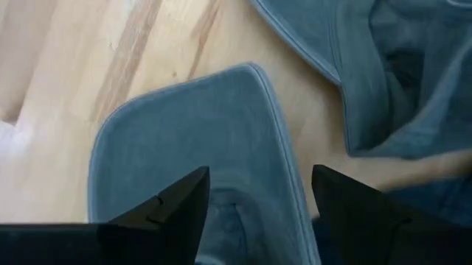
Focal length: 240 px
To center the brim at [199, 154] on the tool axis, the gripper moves 3.9 centimeters to the left and 2.2 centimeters down.
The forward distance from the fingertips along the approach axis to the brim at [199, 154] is 6.7 centimeters.
